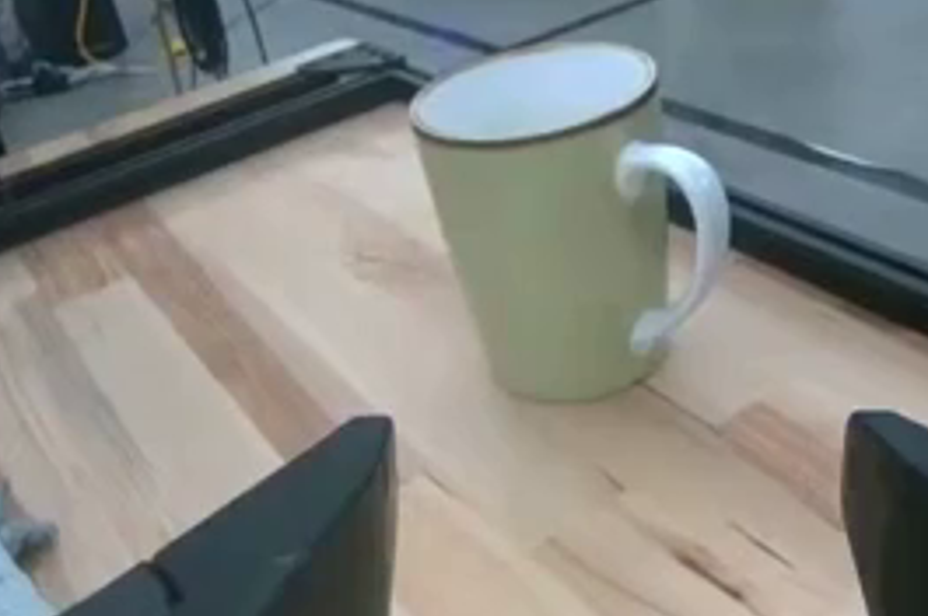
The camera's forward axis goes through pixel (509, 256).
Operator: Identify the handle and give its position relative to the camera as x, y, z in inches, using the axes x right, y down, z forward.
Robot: (1.8, -1.3, 15.5)
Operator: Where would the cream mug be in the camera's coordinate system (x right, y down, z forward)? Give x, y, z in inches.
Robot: (0.5, -1.2, 15.3)
